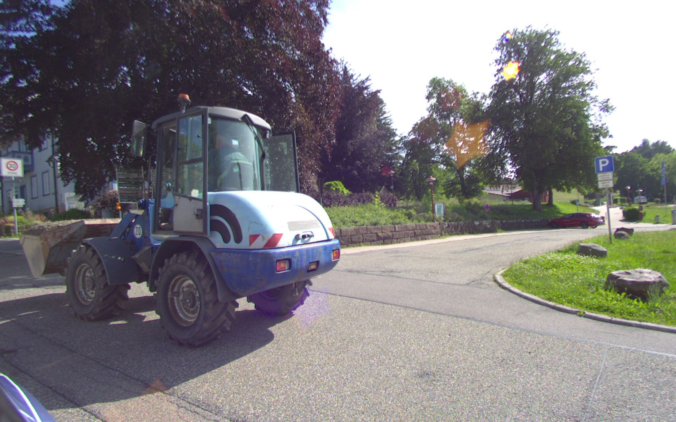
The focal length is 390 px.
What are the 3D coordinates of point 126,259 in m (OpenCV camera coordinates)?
(-2.73, 0.61, 5.06)

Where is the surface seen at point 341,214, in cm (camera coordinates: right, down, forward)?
(4, 4, 475)

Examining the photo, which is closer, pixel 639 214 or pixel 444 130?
pixel 639 214

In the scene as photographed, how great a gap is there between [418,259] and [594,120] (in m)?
41.2

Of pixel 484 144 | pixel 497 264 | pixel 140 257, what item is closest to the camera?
pixel 140 257

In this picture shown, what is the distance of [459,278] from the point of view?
26.3 ft

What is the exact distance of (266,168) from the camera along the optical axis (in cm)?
473

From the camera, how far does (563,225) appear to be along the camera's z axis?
1425 inches

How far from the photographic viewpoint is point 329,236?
14.3 feet

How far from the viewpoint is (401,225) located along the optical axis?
19559 mm

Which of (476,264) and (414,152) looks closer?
(476,264)

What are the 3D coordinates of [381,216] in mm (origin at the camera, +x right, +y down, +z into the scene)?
(2427, 305, 21937)

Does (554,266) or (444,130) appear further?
(444,130)

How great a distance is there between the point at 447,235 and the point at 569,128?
20.5m

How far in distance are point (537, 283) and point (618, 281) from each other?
122cm

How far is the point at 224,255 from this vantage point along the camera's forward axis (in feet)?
12.8

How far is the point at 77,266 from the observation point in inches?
209

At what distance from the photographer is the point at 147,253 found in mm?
5342

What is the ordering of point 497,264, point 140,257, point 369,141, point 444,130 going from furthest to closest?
1. point 444,130
2. point 369,141
3. point 497,264
4. point 140,257

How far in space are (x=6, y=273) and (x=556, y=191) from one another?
58.5 m

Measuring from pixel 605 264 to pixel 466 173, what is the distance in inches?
2483

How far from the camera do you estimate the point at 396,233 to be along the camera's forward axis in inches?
739

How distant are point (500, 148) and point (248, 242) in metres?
42.3
